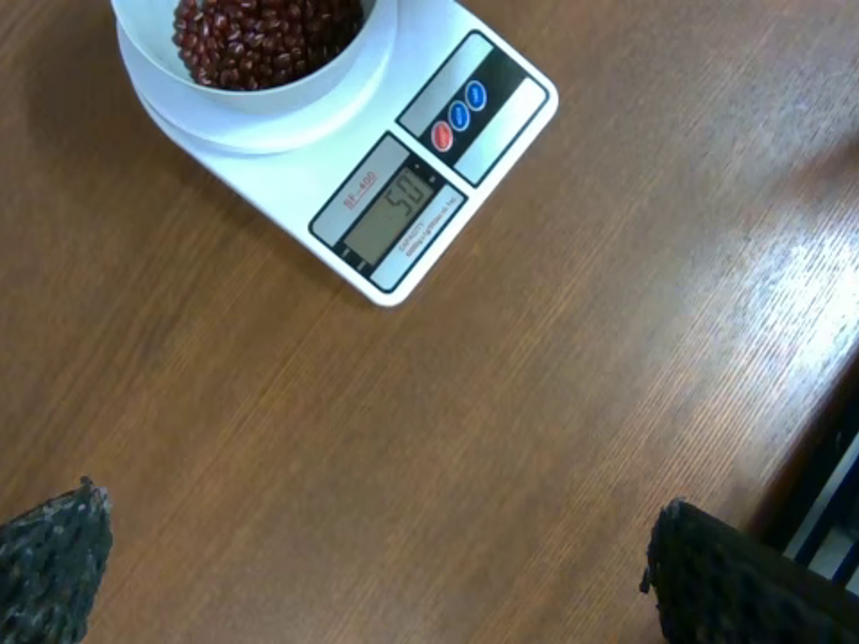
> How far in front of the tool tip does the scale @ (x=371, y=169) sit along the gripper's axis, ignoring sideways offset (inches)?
roughly 9.3 inches
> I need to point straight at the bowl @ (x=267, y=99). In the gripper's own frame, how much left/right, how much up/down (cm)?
5.2 centimeters to the left, then 4.9 centimeters up
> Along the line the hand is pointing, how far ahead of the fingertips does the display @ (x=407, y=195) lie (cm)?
roughly 23.2 centimeters
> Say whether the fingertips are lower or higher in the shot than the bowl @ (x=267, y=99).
lower
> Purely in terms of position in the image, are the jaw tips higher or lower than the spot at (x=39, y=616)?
higher
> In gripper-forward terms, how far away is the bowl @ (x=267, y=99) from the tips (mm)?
roughly 195 millimeters
